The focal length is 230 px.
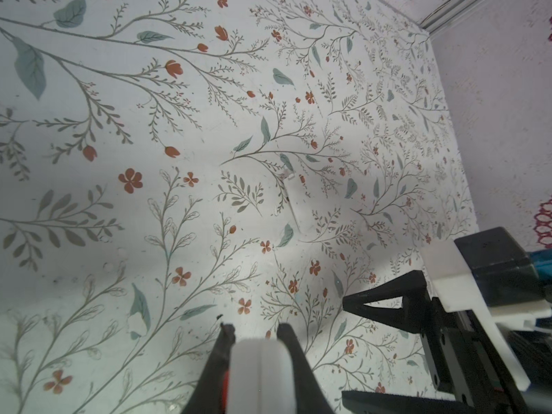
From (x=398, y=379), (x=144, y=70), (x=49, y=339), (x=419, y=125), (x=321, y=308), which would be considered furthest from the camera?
(x=419, y=125)

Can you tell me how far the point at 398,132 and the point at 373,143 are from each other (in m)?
0.09

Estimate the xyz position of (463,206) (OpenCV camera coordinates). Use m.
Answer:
(0.415, -0.001, 0.550)

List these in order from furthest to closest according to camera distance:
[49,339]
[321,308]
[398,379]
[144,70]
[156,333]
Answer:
[398,379], [321,308], [144,70], [156,333], [49,339]

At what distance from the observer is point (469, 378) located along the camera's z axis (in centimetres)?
16.2

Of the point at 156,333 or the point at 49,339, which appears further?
the point at 156,333

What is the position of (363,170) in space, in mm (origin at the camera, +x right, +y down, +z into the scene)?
(125, -50, 348)

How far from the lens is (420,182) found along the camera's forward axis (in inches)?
17.61

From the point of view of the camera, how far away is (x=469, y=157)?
2.030 ft

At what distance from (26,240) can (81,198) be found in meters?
0.04

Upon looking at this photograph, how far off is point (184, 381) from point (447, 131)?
689mm

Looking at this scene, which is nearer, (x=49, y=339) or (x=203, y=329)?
(x=49, y=339)

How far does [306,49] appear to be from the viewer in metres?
0.32

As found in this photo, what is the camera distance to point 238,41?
0.822 feet

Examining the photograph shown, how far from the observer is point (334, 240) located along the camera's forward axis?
0.948ft

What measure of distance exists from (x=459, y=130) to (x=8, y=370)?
83.7cm

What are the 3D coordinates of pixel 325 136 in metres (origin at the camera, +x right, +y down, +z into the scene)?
(0.063, -0.088, 0.312)

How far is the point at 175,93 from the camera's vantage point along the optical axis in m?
0.20

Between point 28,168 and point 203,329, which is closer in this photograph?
point 28,168

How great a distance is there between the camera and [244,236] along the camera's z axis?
218 millimetres

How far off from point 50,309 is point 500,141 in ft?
2.68

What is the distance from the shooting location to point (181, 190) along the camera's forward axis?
0.622 ft

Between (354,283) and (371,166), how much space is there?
0.547 feet
